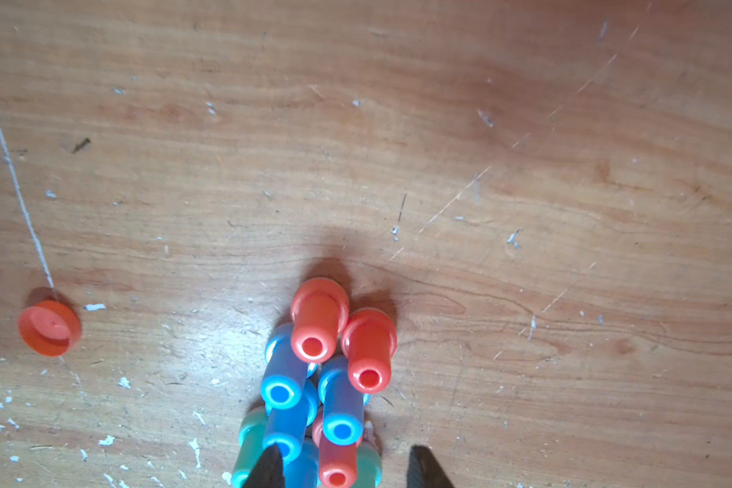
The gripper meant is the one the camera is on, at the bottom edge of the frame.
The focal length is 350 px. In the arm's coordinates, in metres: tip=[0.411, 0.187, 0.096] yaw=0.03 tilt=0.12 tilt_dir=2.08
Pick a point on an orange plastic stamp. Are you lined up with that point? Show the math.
Orange plastic stamp: pixel (369, 333)
Where the gripper would land: (356, 351)
Offset right in the picture ≈ 0.005 m
Offset up in the picture ≈ 0.002 m
Picture right, in the arm's axes = (cos(yaw), sin(yaw)) = (cos(0.03), sin(0.03)) = (1.000, 0.030)
Picture up, in the arm's axes = (-sin(yaw), cos(yaw)) = (-0.030, 1.000)
Move = offset right × picture right + offset up × picture up = 0.005 × (1.000, 0.030) + 0.002 × (-0.030, 1.000) = (0.005, 0.002) m
New position = tip + move = (0.411, 0.187) + (0.005, 0.002) = (0.416, 0.189) m
Distance to move = √(0.005² + 0.002²) = 0.005 m
Lined up (within 0.02 m)? 0.005 < 0.02, so yes
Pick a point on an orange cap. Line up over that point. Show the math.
Orange cap: pixel (48, 322)
Where the gripper would land: (356, 351)
Offset right in the picture ≈ -0.156 m
Offset up in the picture ≈ -0.007 m (measured in the arm's xy plane; from this camera angle, the point appears above the landing spot)
Picture right, in the arm's axes = (cos(yaw), sin(yaw)) = (cos(0.03), sin(0.03)) = (1.000, 0.030)
Picture up, in the arm's axes = (-sin(yaw), cos(yaw)) = (-0.030, 1.000)
Move = offset right × picture right + offset up × picture up = -0.156 × (1.000, 0.030) + (-0.007) × (-0.030, 1.000) = (-0.156, -0.012) m
New position = tip + move = (0.411, 0.187) + (-0.156, -0.012) = (0.255, 0.175) m
Distance to move = √((-0.156)² + (-0.012)²) = 0.156 m
Lined up before moving (within 0.02 m)? 0.156 ≥ 0.02, so no
